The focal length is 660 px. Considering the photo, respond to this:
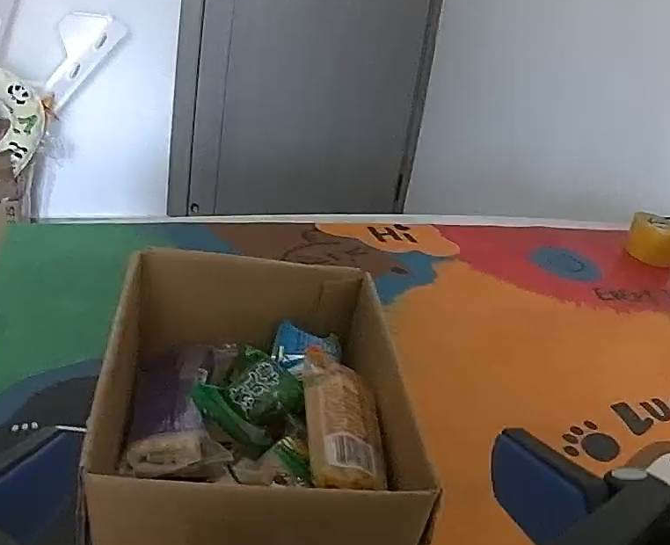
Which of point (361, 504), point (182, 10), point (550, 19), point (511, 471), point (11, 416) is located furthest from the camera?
point (182, 10)

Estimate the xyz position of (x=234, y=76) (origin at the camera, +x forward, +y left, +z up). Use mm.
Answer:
(2014, 316, 627)

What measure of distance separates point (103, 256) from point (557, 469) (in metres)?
0.560

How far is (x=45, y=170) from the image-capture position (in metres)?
1.934

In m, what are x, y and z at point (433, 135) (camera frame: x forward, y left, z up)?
(2.201, -0.339, 0.468)

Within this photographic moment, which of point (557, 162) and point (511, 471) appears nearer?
point (511, 471)

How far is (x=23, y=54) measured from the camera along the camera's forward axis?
173.6 cm

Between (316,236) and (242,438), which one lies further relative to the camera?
(316,236)

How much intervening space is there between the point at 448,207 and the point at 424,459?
189.1 centimetres

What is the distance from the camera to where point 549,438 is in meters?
0.465

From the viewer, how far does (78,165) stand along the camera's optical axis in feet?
6.460

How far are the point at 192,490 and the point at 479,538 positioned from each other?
0.676 ft

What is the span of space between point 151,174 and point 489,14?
1186mm

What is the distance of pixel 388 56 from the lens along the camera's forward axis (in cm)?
215.3

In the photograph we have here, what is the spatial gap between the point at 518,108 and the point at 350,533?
165.8 cm

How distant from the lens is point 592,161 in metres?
1.470

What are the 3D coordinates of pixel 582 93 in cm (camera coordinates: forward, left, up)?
(148.2, -61.0, 43.5)

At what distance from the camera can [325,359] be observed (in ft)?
1.222

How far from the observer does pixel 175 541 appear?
25.6cm

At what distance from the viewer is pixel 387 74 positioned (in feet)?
7.167

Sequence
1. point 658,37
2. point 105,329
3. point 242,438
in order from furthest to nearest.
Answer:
point 658,37 → point 105,329 → point 242,438

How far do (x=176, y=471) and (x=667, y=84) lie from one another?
4.241ft

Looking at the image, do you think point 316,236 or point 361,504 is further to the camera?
point 316,236
